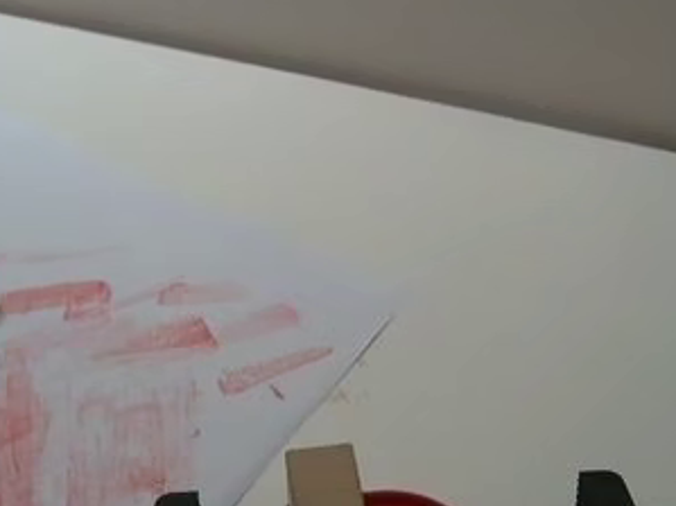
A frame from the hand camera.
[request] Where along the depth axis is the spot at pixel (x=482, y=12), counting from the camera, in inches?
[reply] 16.0
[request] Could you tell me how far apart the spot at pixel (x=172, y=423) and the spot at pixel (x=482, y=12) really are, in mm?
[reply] 233
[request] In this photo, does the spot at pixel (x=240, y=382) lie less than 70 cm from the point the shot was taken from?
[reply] Yes.
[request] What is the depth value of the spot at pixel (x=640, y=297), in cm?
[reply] 33.6
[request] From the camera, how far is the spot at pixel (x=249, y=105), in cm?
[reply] 43.6
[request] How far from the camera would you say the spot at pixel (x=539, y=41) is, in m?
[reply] 0.403
